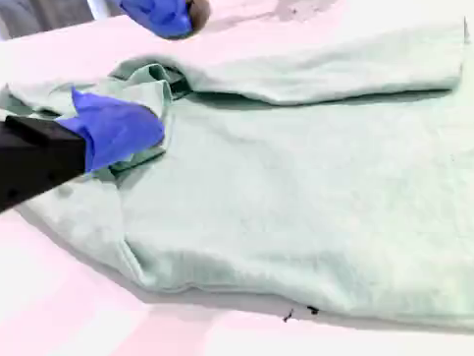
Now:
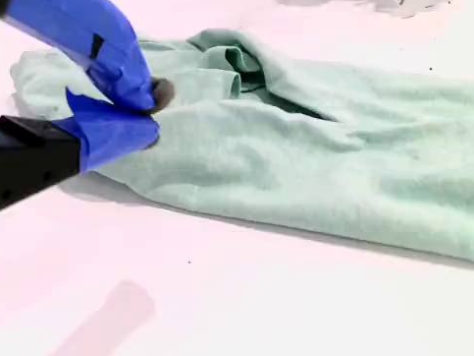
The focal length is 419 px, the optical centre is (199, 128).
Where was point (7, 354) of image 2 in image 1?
out of view
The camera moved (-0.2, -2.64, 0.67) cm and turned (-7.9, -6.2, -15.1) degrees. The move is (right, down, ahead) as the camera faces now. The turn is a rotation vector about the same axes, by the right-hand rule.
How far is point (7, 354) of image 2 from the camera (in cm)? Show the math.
Match in image 1: out of view, so can't triangulate
Depth by eye ≈ 12.6 cm
